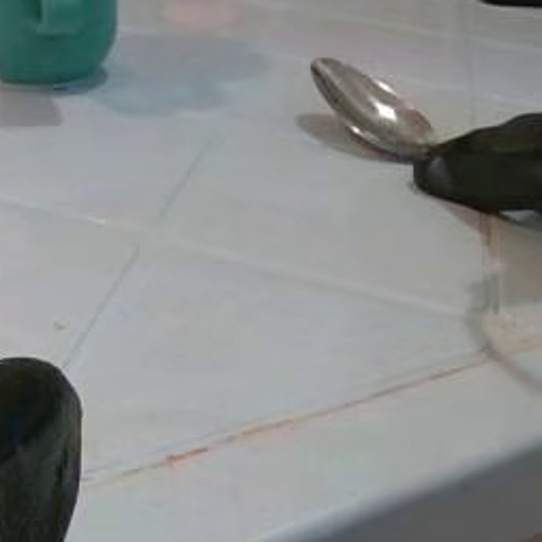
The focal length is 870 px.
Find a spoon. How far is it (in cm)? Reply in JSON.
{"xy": [371, 103], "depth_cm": 36.1}
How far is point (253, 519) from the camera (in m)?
0.188
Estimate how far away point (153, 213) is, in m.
0.296
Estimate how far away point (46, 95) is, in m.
0.376
